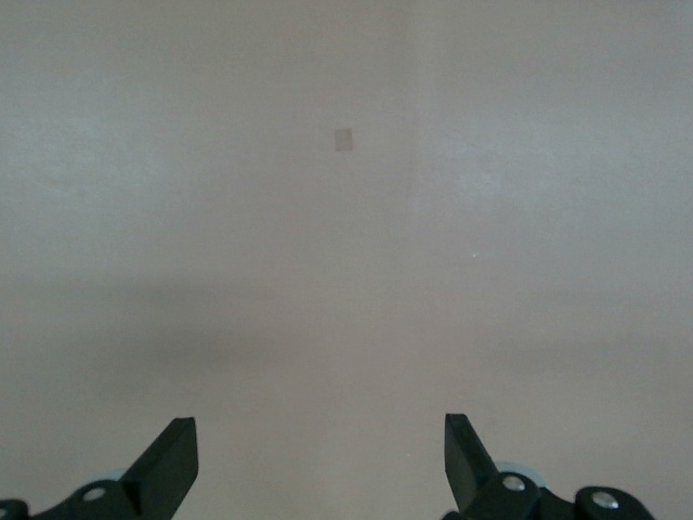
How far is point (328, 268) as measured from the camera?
0.59 metres

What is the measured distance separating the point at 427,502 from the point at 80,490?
2.148 feet

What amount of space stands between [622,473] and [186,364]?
691mm

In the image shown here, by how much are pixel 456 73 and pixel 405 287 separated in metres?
0.30

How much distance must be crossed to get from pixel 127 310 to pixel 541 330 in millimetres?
601

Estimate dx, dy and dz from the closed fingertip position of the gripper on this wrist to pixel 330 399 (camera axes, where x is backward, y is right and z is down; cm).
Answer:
(-45.6, -1.8, 13.7)

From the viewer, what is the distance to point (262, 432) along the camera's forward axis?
62.2cm

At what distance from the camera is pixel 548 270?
608 mm

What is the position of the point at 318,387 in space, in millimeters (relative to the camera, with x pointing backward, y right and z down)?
(-617, -46, 180)

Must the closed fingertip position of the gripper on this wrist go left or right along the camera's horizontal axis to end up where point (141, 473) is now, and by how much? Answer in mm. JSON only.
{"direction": "left", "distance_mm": 48}

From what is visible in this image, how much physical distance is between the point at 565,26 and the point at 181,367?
71.6cm

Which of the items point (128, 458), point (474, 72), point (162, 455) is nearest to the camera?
point (162, 455)

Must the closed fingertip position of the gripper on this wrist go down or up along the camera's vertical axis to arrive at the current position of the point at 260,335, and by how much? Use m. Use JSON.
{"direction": "down", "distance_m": 0.039}

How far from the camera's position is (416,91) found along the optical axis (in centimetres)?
56.7

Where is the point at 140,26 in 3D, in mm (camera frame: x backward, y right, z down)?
(-541, -273, -310)

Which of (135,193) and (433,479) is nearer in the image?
(135,193)

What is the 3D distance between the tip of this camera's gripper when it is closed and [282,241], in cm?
44.1

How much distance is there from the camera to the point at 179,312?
594mm

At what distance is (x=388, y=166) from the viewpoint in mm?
579

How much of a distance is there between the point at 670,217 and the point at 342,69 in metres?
0.52

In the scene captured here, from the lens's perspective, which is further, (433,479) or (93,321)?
(433,479)

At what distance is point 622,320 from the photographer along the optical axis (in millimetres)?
622

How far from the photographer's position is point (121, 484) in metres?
0.11

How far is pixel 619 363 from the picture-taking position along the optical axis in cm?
63.1

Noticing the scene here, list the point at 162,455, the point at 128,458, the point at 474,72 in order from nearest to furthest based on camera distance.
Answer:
the point at 162,455 < the point at 474,72 < the point at 128,458

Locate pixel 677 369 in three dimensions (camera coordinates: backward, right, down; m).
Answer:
(-0.636, 0.501, 0.161)
